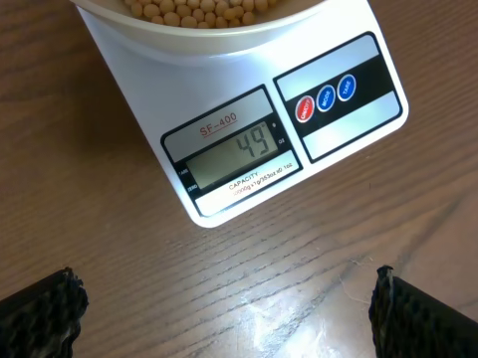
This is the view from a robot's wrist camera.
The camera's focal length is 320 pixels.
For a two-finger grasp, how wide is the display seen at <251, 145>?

Probably around 0.019 m.

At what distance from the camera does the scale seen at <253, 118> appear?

It's about 0.187 m away.

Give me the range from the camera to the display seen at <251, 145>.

Estimated at 0.189 m.

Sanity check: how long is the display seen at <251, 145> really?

Roughly 0.052 m at its longest.

